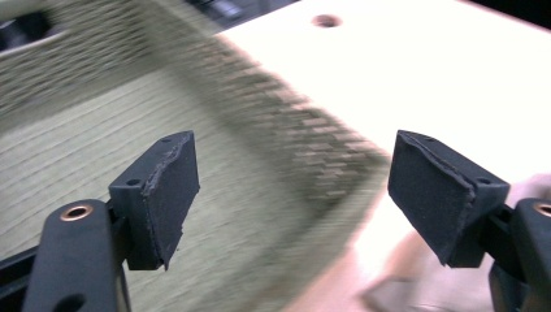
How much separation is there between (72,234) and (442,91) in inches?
16.85

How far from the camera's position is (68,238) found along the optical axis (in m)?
0.06

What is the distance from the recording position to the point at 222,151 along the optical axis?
31.4 cm

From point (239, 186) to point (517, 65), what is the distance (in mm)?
447

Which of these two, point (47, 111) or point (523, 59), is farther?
point (523, 59)

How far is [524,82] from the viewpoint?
0.39m

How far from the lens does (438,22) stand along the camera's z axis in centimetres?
49.2

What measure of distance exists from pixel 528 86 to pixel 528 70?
41 mm

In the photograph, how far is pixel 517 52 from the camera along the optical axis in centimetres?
43.5

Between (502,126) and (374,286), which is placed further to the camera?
(502,126)

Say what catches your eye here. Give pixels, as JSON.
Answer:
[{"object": "blurred basket wall", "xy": [306, 130]}]

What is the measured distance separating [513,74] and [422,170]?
0.45m

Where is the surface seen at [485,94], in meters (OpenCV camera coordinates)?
(0.281, -0.083, 0.375)

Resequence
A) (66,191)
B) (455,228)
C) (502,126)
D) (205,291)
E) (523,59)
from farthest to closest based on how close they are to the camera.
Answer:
(523,59)
(502,126)
(66,191)
(205,291)
(455,228)

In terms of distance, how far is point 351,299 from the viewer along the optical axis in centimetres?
22.2

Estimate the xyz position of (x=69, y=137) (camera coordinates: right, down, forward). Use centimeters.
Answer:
(-24.2, -2.2, 32.8)

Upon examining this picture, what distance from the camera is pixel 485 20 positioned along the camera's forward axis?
497mm

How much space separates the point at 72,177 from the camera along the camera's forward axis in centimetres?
29.4
